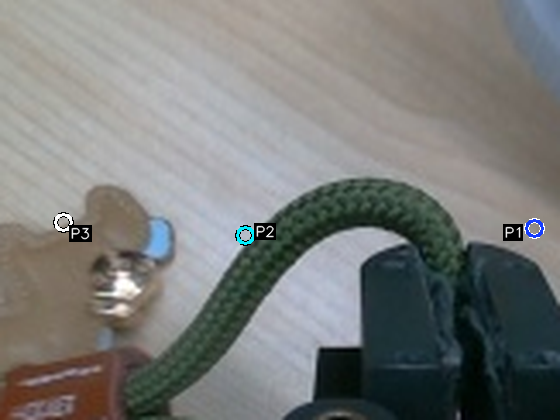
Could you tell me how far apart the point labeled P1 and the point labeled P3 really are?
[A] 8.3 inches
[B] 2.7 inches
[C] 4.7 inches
[C]
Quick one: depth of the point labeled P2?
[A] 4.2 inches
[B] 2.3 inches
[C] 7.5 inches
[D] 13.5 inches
[C]
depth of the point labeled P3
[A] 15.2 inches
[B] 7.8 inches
[B]
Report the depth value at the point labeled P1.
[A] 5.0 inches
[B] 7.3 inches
[B]
